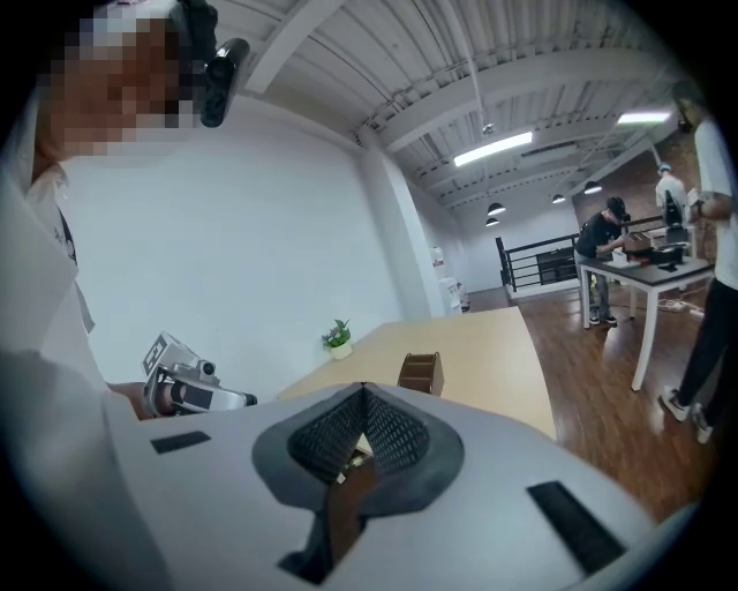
[INFO] the spot at pixel (412, 363) z-depth: 51.9 cm
[INFO] shallower of the spot at pixel (301, 155) and the spot at pixel (227, 240): the spot at pixel (227, 240)
[INFO] farther one between the spot at pixel (388, 200) and the spot at pixel (415, 342): the spot at pixel (388, 200)
[INFO] the spot at pixel (235, 218) z-depth: 71.8 cm
[INFO] distance from camera to the spot at pixel (459, 192): 423.6 cm
[INFO] the spot at pixel (227, 240) distance from the spot at pixel (301, 155): 93.6 cm
